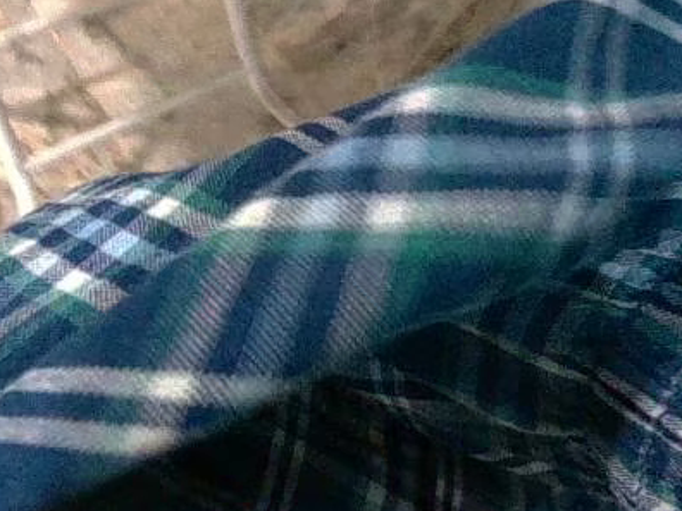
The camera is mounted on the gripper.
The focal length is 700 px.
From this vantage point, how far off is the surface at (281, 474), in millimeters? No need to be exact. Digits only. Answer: 96
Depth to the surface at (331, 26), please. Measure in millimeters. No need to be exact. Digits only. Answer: 1170
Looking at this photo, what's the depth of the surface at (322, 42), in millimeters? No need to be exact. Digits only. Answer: 1149
